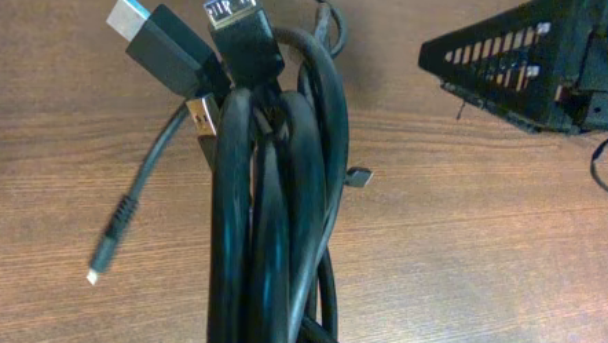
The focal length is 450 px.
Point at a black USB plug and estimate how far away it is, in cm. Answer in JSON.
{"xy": [241, 30], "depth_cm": 12.4}
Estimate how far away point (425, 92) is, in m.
0.433
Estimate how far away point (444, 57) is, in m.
0.259
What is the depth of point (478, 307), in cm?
41.3
